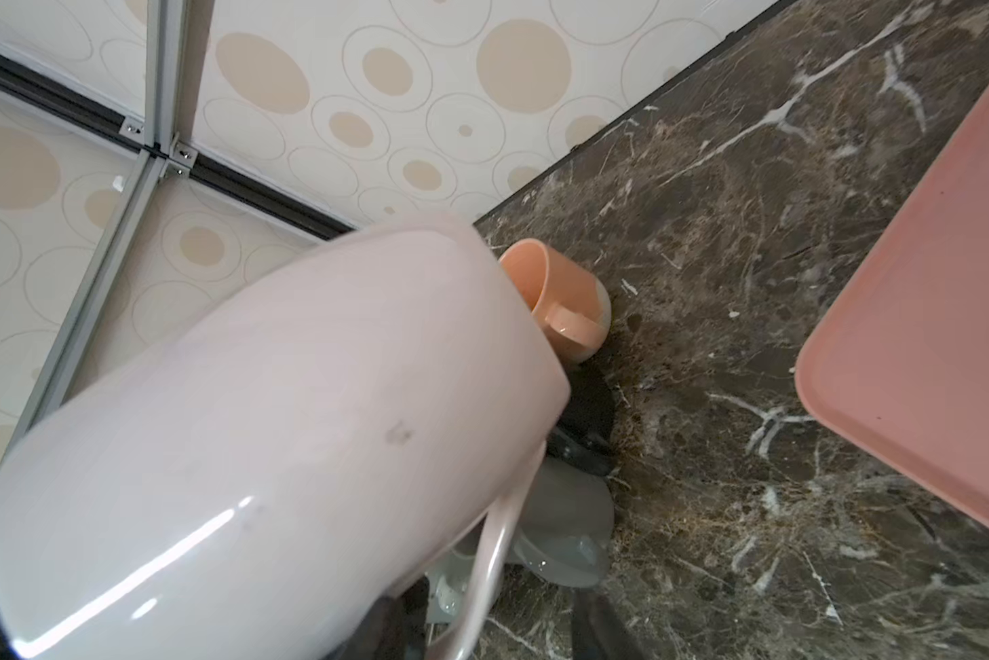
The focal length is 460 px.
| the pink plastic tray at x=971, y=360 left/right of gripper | right |
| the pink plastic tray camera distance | 221 millimeters |
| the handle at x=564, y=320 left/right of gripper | right |
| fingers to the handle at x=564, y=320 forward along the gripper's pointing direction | 256 millimeters |
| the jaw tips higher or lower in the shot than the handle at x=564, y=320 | lower |
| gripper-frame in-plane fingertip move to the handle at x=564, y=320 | right by 61 millimeters; down by 46 millimeters |
